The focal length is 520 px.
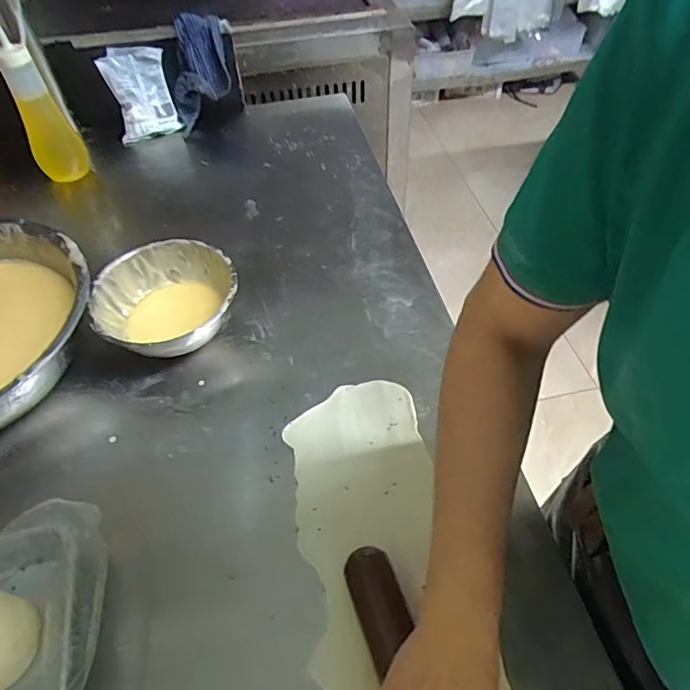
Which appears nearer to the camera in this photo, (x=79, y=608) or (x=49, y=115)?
(x=79, y=608)

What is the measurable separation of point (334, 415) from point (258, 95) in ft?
2.59

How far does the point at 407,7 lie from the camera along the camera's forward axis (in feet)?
6.83

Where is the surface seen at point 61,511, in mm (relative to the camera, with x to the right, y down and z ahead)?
(-243, 142, 444)

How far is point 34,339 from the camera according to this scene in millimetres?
629

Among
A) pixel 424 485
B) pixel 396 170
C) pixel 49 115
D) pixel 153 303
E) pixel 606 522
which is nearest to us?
pixel 606 522

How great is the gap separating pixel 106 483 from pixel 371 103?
91.7 cm

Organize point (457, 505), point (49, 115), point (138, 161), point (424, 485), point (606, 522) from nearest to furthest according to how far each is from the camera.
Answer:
point (606, 522), point (457, 505), point (424, 485), point (49, 115), point (138, 161)

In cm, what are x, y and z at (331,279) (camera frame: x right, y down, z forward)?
(-1.8, -8.8, 69.4)

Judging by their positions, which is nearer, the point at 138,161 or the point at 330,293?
the point at 330,293

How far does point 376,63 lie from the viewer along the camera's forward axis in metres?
1.05

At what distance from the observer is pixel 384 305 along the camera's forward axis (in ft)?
2.15

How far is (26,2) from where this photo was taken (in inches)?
49.59

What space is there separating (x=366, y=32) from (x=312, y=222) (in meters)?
0.52

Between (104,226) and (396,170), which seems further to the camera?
(396,170)

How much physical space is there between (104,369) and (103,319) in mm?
66

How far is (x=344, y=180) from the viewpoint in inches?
32.40

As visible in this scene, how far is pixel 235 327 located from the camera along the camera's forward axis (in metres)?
0.64

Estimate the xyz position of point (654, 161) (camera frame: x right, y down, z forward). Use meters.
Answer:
(0.132, -0.078, 0.220)

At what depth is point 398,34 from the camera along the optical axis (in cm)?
103.8

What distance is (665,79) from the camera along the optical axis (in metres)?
0.20

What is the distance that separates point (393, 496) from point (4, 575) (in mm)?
357

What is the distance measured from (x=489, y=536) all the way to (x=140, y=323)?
470mm
